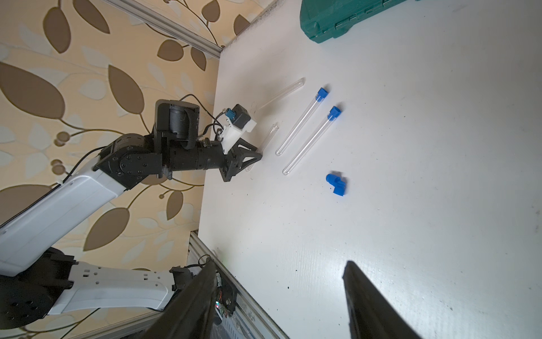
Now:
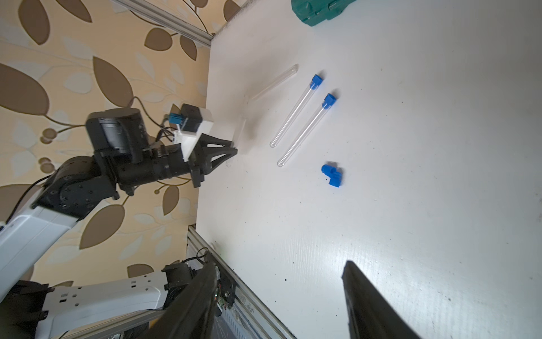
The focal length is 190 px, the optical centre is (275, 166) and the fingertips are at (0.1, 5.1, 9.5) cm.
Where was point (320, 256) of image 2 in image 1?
[323, 264]
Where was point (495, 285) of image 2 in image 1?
[495, 295]
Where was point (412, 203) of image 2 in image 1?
[413, 213]
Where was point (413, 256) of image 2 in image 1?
[416, 265]
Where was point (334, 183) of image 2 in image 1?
[338, 192]
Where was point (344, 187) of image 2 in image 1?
[347, 196]
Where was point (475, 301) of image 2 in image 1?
[476, 311]
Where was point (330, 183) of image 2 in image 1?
[334, 192]
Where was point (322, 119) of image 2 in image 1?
[327, 130]
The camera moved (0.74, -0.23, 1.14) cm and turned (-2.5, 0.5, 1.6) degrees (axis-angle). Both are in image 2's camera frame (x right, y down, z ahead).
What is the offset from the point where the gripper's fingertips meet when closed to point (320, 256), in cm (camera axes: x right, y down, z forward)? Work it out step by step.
Same point in image 1: (323, 264)
Lens distortion: small
Without the rotation = (323, 264) rotated by (2.5, -0.5, -1.6) degrees = (323, 252)
Disparity in y = 252 - 256 = -4 px, too small to triangulate
Estimated depth: about 30.9 cm
Right of the camera: about 7.3 cm
Down from the camera: about 13.7 cm
From the fingertips = (right, down, depth) - fingertips = (7.3, 13.7, 30.9) - (0.1, 5.1, 9.5) = (7.2, 8.6, 21.4) cm
Would the fingertips close on that exact spot? no
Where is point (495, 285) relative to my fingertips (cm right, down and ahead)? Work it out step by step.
Same point in image 1: (495, 295)
Lens distortion: small
Without the rotation = (495, 295) rotated by (2.5, -0.5, -1.6) degrees = (489, 276)
Disparity in y = 276 - 285 = -9 px, too small to triangulate
Estimated depth: about 17.1 cm
Right of the camera: about 19.8 cm
Down from the camera: about 10.1 cm
From the fingertips = (right, down, depth) - fingertips = (19.8, 10.1, 17.1) - (0.1, 5.1, 9.5) = (19.7, 5.0, 7.6) cm
Would the fingertips close on that exact spot? no
